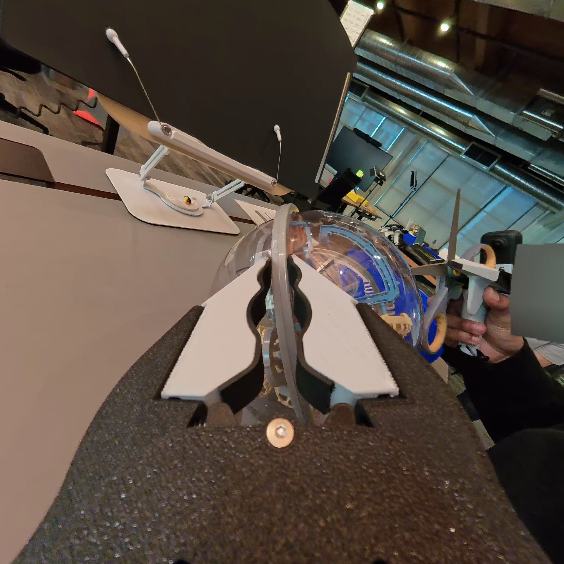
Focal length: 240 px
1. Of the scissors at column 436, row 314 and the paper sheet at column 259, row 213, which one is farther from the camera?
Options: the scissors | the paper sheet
the paper sheet
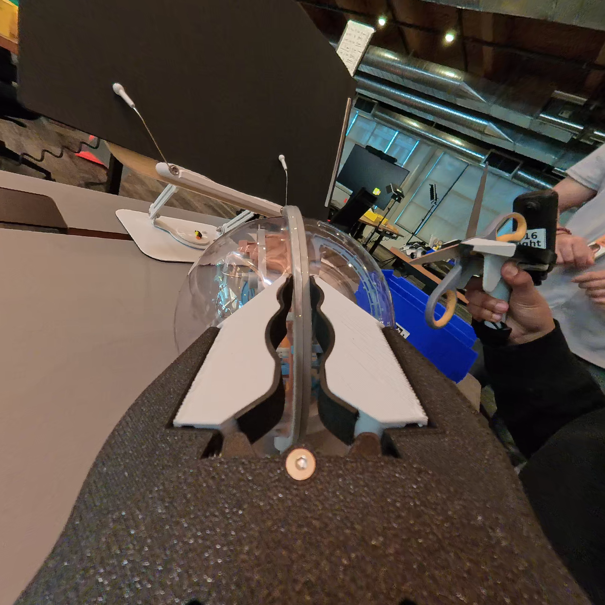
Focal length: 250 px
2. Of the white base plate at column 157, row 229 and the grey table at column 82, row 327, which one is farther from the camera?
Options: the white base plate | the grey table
the white base plate
